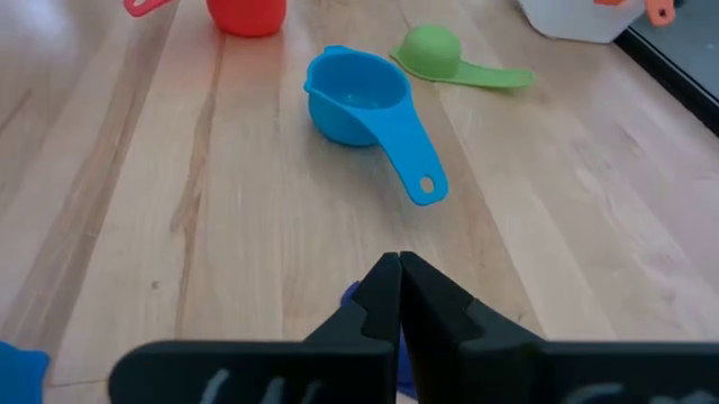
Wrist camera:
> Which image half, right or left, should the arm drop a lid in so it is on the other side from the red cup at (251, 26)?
right
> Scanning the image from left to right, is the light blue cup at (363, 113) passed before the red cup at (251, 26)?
no
